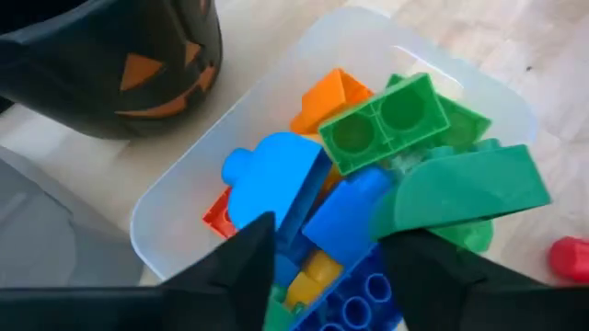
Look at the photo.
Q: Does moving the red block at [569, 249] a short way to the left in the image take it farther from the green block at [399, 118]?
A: No
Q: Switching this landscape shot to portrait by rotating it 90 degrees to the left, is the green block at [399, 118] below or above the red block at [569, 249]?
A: Below
